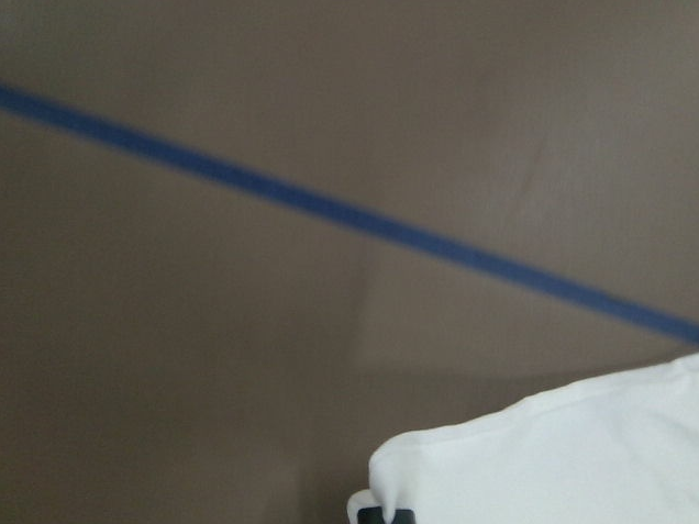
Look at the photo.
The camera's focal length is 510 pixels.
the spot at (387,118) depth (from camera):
22.8 cm
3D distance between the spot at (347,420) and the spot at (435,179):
11.0 cm
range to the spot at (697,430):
22.5 cm
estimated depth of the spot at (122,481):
19.0 cm
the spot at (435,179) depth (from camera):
22.7 cm
